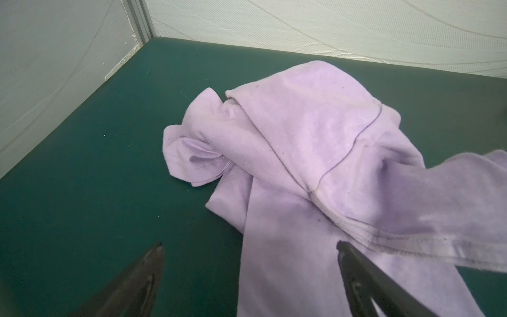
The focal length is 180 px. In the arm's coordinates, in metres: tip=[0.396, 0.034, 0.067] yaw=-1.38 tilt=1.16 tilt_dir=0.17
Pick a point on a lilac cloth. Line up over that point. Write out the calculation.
Lilac cloth: at (315, 161)
Going straight down, the gripper lands at: (247, 270)
Gap right in the image: about 0.050 m
Gap up in the image: about 0.060 m
Image right, in the arm's axes = (cos(yaw), sin(yaw)) = (cos(-1.38), sin(-1.38)) = (0.190, -0.982)
Image up, in the arm's axes = (-sin(yaw), cos(yaw)) = (0.982, 0.190)
Move = gap right * image right + gap up * image up = 0.050 * (0.190, -0.982) + 0.060 * (0.982, 0.190) = (0.068, -0.038) m
New position = tip + move = (0.396, 0.034) + (0.068, -0.038) = (0.464, -0.004) m
Distance to move = sqrt(0.068^2 + (-0.038)^2) = 0.078 m
Lined up to begin with (within 0.02 m)? 0.078 >= 0.02, so no
